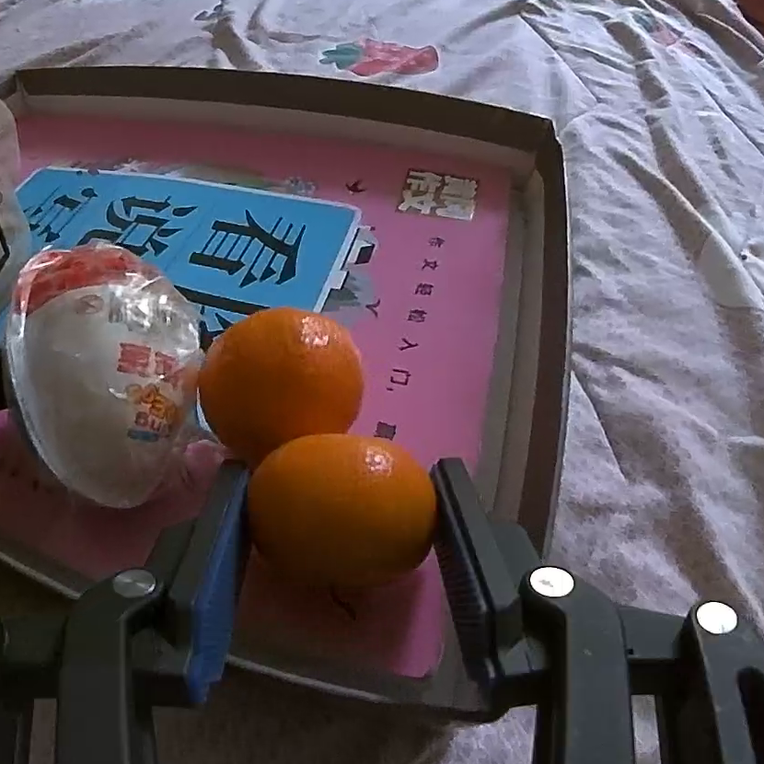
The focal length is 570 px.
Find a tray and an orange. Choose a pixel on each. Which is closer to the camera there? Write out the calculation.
Tray: at (466, 365), depth ≈ 16.7 cm
Orange: at (342, 511), depth ≈ 9.5 cm
Comparison: 9.5 < 16.7
Answer: orange
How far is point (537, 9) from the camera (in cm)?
38.4
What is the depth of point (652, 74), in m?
0.32
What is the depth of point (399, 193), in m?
0.23
